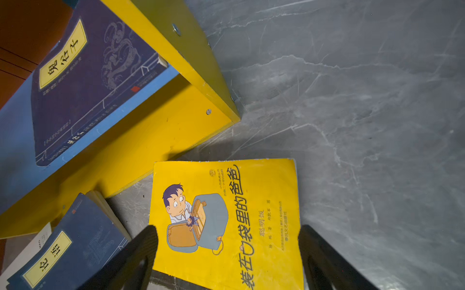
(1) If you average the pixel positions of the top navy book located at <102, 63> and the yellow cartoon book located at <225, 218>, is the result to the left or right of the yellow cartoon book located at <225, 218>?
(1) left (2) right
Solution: 1
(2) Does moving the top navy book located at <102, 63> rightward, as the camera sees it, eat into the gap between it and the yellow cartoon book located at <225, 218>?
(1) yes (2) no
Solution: 1
